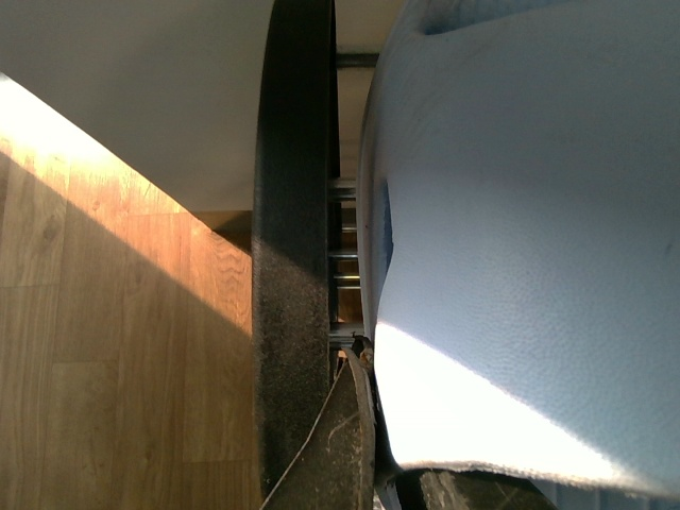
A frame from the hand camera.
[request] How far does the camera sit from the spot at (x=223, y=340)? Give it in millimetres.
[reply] It's 651mm away.
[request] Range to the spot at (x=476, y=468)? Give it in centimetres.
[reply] About 6.1cm.
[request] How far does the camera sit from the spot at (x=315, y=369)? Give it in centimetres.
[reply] Depth: 9.8cm.
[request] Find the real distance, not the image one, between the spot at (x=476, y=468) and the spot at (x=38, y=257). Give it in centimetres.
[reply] Roughly 79.8cm.
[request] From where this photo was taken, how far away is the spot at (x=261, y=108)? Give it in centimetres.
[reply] The spot at (x=261, y=108) sits about 11.1cm away.
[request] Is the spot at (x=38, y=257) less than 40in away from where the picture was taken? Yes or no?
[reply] yes
